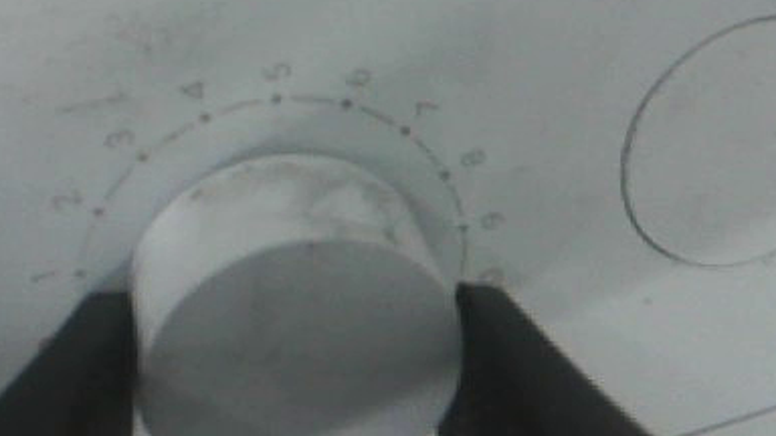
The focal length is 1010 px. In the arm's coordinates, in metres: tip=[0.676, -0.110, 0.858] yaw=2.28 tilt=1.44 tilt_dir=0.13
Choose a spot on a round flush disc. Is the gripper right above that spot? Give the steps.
Round flush disc: at (750, 138)
Going straight down, the gripper lands at: (283, 371)
Error right in the image ≈ -0.015 m (measured in the arm's xy plane; from this camera angle, the point appears right of the landing spot)
Error up in the image ≈ -0.002 m
Image right, in the arm's axes = (cos(yaw), sin(yaw)) = (cos(2.28), sin(2.28)) = (-0.651, 0.759)
Image up, in the arm's axes = (-sin(yaw), cos(yaw)) = (-0.759, -0.651)
Move = error right * image right + error up * image up = -0.015 * (-0.651, 0.759) + (-0.002) * (-0.759, -0.651) = (0.011, -0.010) m
Target = tip + move = (0.676, -0.110) + (0.011, -0.010) = (0.687, -0.120) m
Distance to move = sqrt(0.011^2 + (-0.010)^2) = 0.015 m
Lined up (within 0.02 m)? 0.015 < 0.02, so yes
